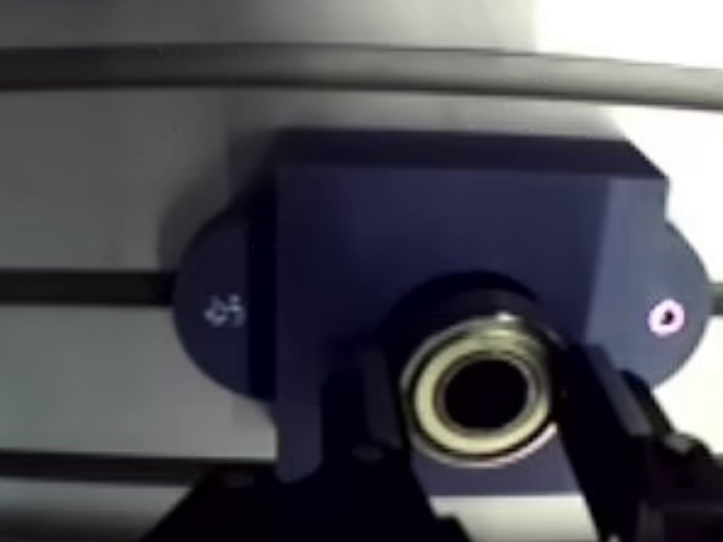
farthest of the spot at pixel 72,494 and the spot at pixel 475,328:
the spot at pixel 72,494
the spot at pixel 37,233 → the spot at pixel 311,230 length:
65 millimetres
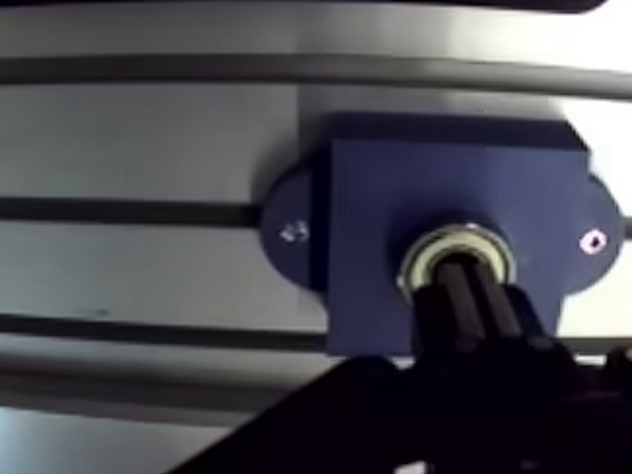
the slotted table located at 0,140 → the blue housing located at 370,237 length:
127 millimetres
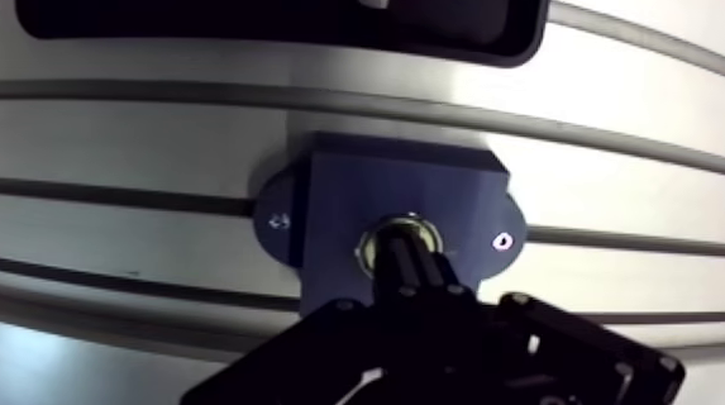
the spot at pixel 144,120 → the bearing located at 368,246 length:
105 millimetres
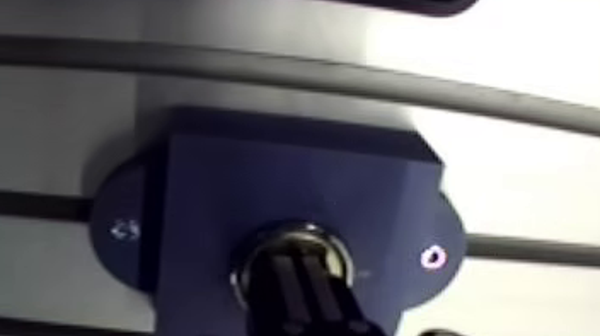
the blue housing located at 201,191 → the metal bearing located at 266,239 length:
22 millimetres
